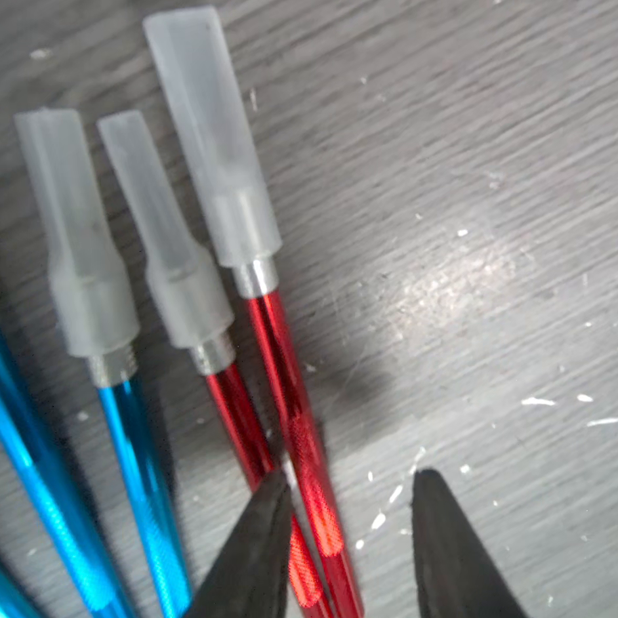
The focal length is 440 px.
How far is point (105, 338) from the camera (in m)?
0.081
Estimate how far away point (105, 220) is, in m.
0.080
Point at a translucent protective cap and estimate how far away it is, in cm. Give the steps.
Location: (185, 33)
Edges: (181, 145), (248, 126)
Apparent size = √((248 - 181)² + (145 - 126)²) = 70 px
Physical size ≈ 1.3 cm
Depth = focal length · physical size / apparent size = 440 · 1.3 / 70 = 8.2 cm
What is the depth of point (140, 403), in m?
0.091
